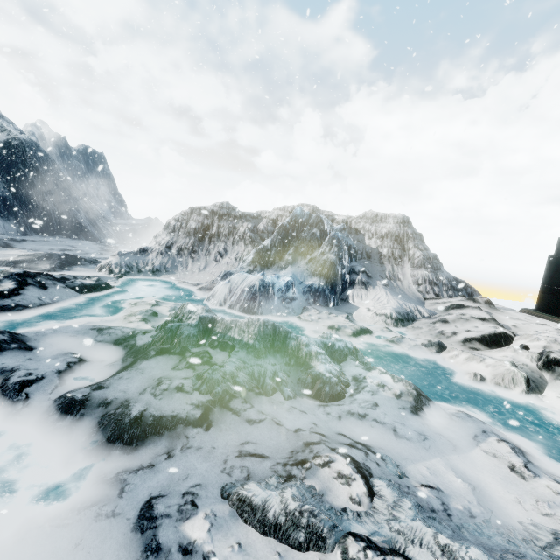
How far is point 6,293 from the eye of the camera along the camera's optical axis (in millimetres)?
8750

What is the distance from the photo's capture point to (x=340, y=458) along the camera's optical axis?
3.70 meters

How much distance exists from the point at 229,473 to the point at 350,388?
332 centimetres

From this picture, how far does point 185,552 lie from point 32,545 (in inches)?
61.0

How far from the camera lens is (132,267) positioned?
638 inches

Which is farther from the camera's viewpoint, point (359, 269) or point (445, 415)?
point (359, 269)

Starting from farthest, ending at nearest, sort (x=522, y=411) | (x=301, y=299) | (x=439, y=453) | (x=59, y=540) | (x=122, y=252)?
(x=122, y=252), (x=301, y=299), (x=522, y=411), (x=439, y=453), (x=59, y=540)

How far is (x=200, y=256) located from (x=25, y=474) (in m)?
15.5

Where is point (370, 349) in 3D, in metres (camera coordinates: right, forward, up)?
(2.96, 9.15, -2.27)

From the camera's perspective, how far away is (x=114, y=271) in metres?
15.4

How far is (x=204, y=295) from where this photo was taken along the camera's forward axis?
43.8 ft

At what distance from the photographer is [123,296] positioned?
1241 cm

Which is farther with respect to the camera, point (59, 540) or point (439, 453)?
point (439, 453)

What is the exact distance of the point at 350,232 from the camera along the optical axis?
1970cm

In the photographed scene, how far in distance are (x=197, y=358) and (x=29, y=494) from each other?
2809 millimetres

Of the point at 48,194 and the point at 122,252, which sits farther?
the point at 48,194

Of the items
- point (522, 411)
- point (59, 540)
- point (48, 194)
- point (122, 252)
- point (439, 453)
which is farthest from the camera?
point (48, 194)

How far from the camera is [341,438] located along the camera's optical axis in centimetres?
440

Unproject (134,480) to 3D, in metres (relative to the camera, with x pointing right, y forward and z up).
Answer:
(-1.73, 3.33, -2.39)

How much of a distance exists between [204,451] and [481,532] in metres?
3.43

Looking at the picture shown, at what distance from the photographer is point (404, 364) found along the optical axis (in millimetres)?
8500

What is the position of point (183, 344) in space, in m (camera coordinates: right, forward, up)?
(-2.11, 6.12, -1.41)

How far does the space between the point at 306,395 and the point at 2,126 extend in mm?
46880
